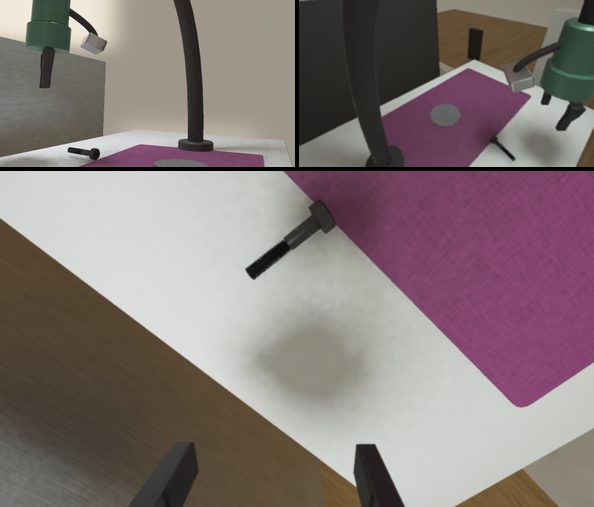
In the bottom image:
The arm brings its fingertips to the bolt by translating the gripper 0.2 inches to the right, 3.5 inches up and 4.7 inches forward.
